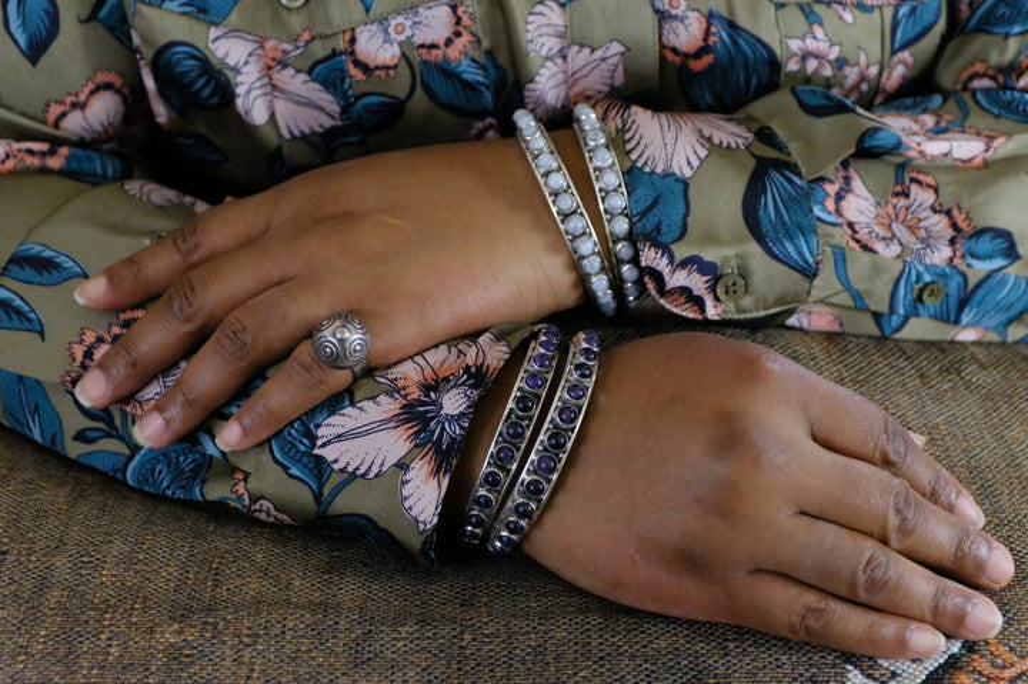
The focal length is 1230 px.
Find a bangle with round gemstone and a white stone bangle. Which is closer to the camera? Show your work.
Bangle with round gemstone: pixel (550, 444), depth ≈ 34.0 cm
White stone bangle: pixel (567, 212), depth ≈ 37.9 cm
Compare the depths: 34.0 < 37.9
Closer to the camera: bangle with round gemstone
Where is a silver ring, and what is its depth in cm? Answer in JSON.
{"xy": [341, 343], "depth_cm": 34.3}
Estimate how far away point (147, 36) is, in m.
0.39
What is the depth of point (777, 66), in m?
0.42
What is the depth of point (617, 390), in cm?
35.1
